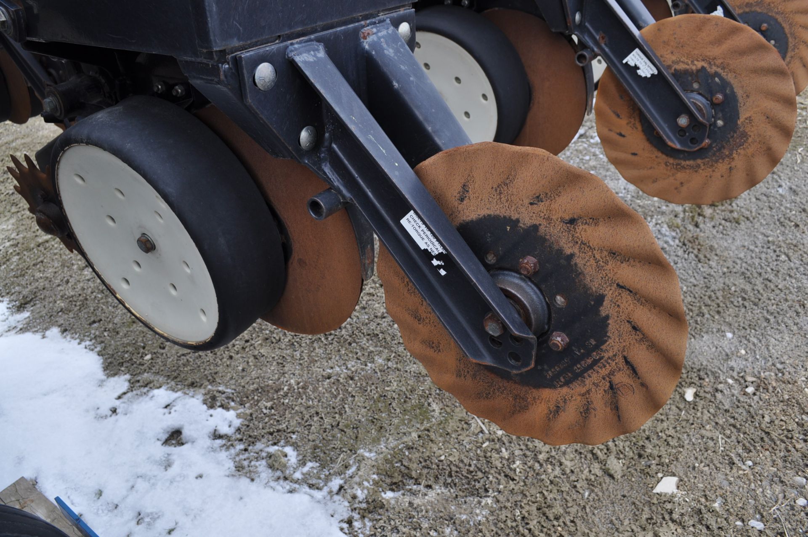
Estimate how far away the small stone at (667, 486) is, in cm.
125.3
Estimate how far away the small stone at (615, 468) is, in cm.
129.1
